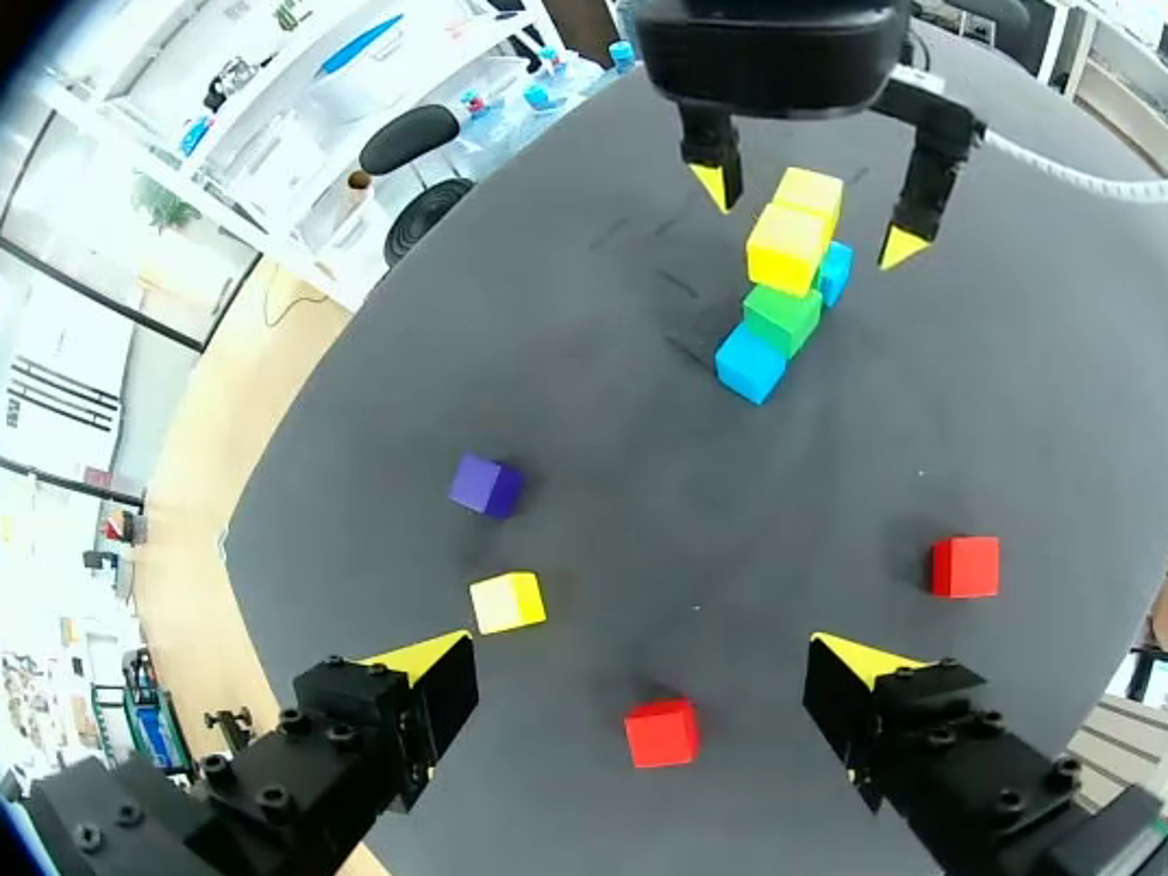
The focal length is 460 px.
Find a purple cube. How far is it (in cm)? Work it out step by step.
Location: (483, 487)
Endpoints: (478, 513), (496, 462)
Apparent size = √((496 − 478)² + (513 − 462)²) = 54 px
True size ≈ 3.3 cm
Depth = focal length × true size / apparent size = 460 × 3.3 / 54 = 28.1 cm
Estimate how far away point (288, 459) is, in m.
0.37
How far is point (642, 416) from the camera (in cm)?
27.7
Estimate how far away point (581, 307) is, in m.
0.31
